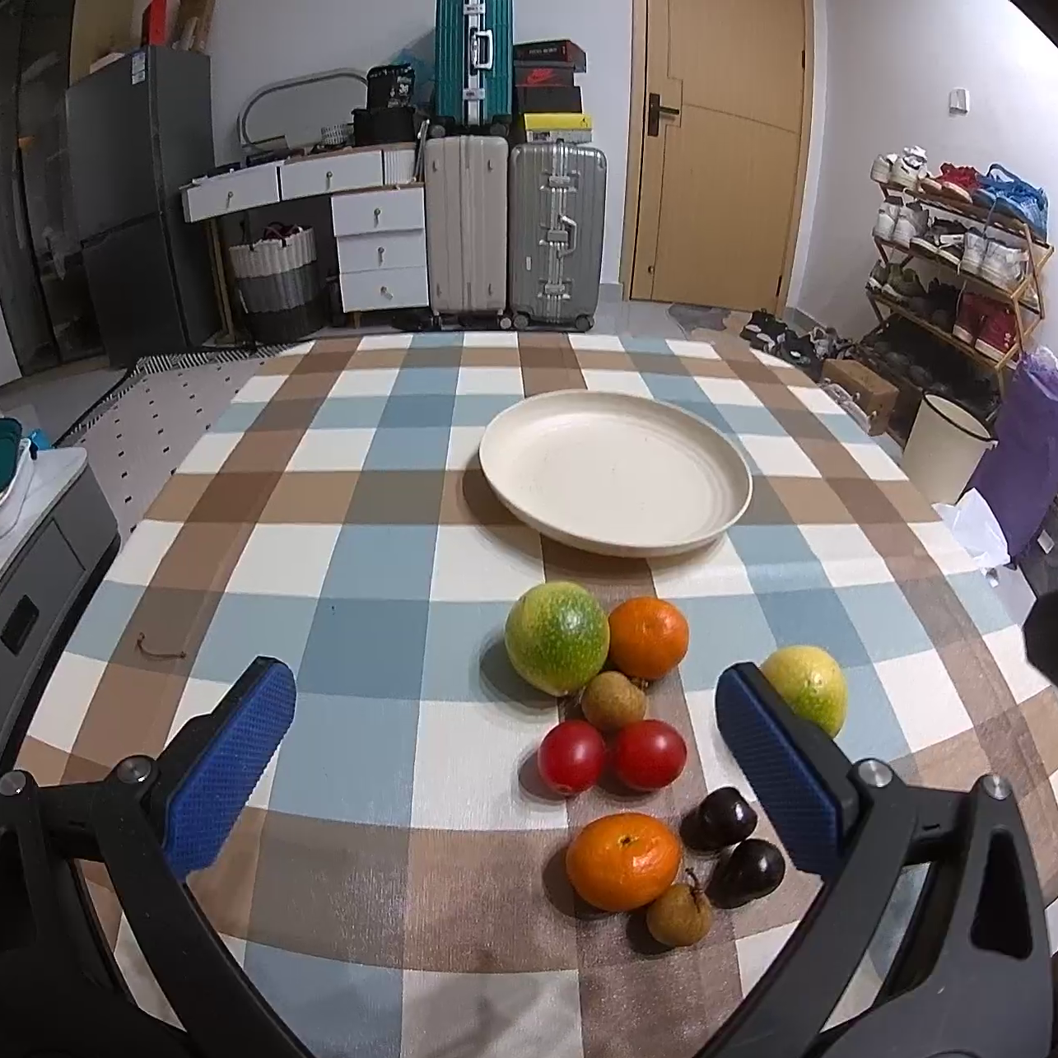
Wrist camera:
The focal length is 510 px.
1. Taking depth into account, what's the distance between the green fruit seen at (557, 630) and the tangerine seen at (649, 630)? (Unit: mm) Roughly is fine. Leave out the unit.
53
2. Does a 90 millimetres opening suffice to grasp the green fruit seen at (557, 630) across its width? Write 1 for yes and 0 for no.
1
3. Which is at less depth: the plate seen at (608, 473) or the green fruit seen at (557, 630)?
green fruit
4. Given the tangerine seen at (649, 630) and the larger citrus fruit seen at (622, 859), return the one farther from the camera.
tangerine
